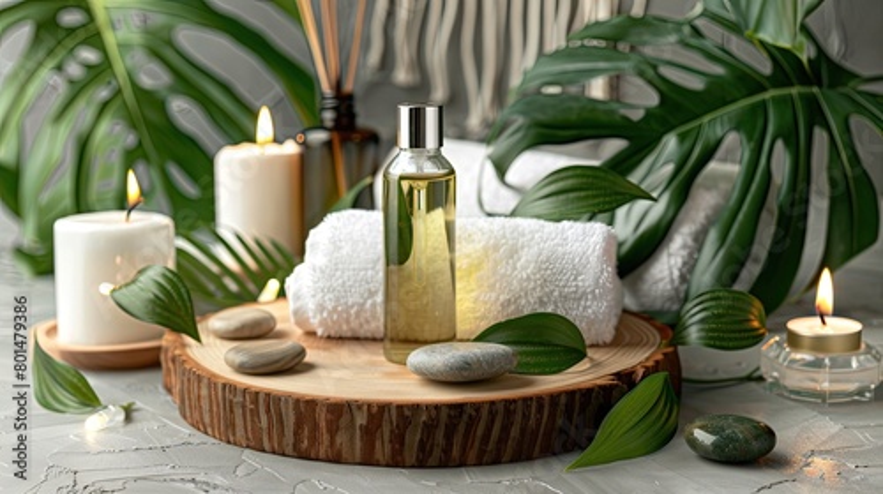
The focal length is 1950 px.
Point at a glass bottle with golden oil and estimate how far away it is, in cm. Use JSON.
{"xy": [419, 237], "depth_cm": 120.4}
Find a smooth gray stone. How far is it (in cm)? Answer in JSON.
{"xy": [461, 360], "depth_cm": 115.7}
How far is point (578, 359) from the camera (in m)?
1.200
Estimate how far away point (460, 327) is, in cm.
125.3
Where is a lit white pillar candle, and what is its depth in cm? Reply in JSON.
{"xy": [101, 265], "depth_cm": 131.6}
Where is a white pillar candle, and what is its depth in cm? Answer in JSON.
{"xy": [262, 189], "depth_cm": 153.4}
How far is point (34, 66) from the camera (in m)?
1.637
